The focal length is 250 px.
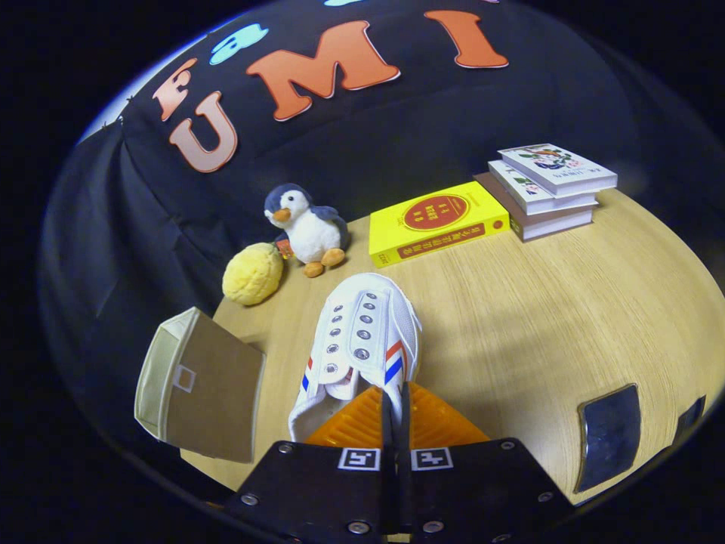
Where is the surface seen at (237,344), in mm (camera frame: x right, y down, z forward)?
(-215, 135, 366)

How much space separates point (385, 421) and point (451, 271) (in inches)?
12.47

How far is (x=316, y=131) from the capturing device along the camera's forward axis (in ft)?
1.84

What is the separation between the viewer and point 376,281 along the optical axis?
0.20 m

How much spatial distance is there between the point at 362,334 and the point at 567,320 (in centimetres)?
25.9

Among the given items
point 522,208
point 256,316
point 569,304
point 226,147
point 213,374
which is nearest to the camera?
point 569,304

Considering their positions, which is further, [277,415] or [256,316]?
[256,316]

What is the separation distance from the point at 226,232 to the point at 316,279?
2.325 ft

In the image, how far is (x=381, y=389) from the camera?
0.13m

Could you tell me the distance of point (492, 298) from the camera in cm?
30.2

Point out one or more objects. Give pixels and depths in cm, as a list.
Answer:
- yellow book [436,224]: 41.7 cm
- storage box [202,384]: 26.3 cm
- plush penguin [303,227]: 49.6 cm
- wooden table [547,318]: 24.0 cm
- white shoe [362,340]: 15.1 cm
- yellow ball [253,274]: 51.7 cm

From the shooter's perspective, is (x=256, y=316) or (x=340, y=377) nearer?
(x=340, y=377)

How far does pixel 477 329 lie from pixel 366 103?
2.017 feet

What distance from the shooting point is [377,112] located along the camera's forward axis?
49.4cm

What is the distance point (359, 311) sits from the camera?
6.74 inches

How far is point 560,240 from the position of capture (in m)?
0.30

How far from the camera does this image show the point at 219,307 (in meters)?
0.65

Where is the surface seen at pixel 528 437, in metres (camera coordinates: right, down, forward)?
(0.158, 0.192, 0.150)
